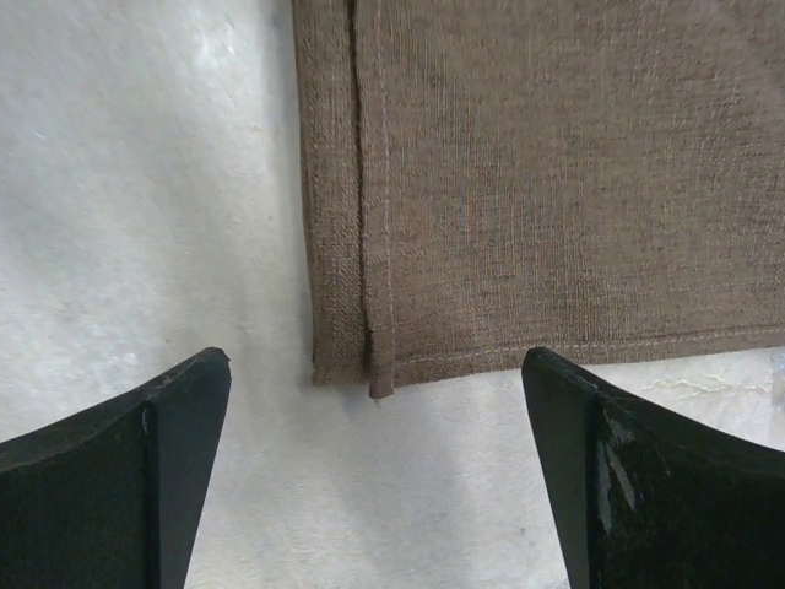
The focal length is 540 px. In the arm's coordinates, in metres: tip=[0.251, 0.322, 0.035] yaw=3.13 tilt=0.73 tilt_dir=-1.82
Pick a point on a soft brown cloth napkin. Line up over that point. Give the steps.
Soft brown cloth napkin: at (597, 178)
Going straight down, the gripper lands at: (369, 348)
Gap right in the image ≈ 0.082 m
Gap up in the image ≈ 0.051 m
Image right, in the arm's axes = (cos(yaw), sin(yaw)) = (cos(3.13), sin(3.13)) = (-1.000, 0.012)
Image up, in the arm's axes = (-sin(yaw), cos(yaw)) = (-0.012, -1.000)
Move = gap right × image right + gap up × image up = 0.082 × (-1.000, 0.012) + 0.051 × (-0.012, -1.000) = (-0.083, -0.050) m
Target = tip + move = (0.251, 0.322) + (-0.083, -0.050) = (0.168, 0.272) m
Distance to move = √((-0.083)² + (-0.050)²) = 0.097 m
Lined up already (within 0.02 m)? 0.097 ≥ 0.02, so no
